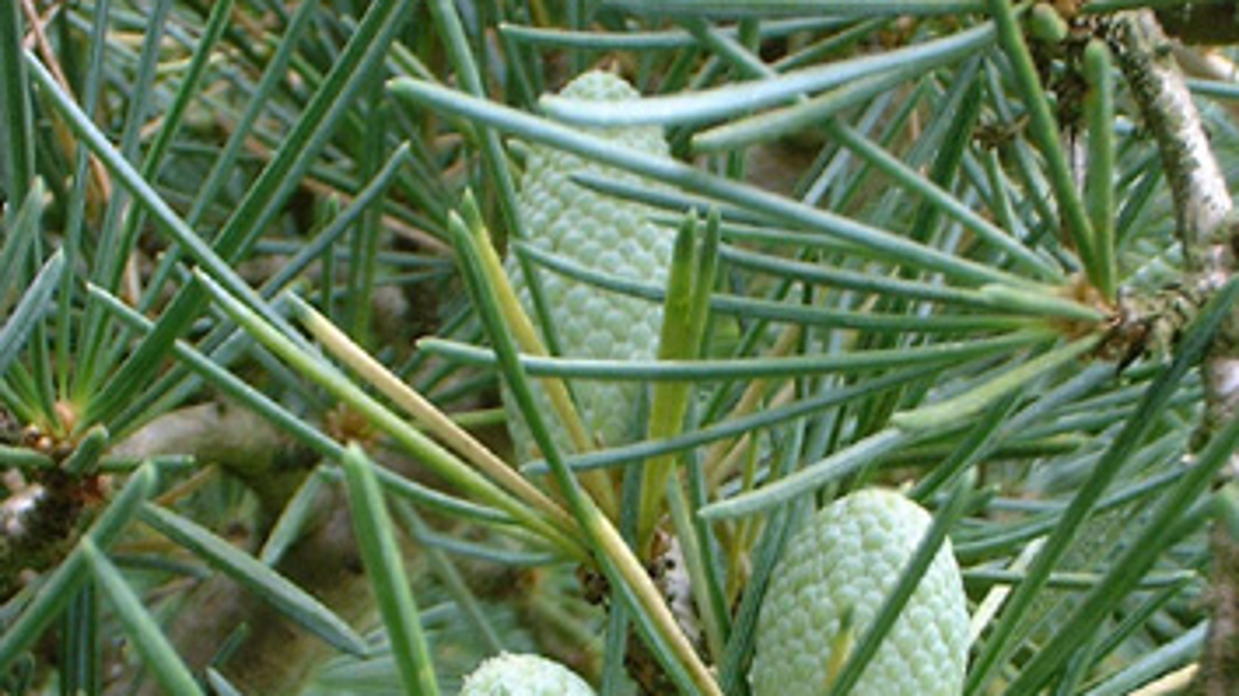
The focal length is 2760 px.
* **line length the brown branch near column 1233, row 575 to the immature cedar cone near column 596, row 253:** 0.062 metres
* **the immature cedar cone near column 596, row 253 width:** 0.012 metres
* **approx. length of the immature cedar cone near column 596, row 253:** 0.029 metres
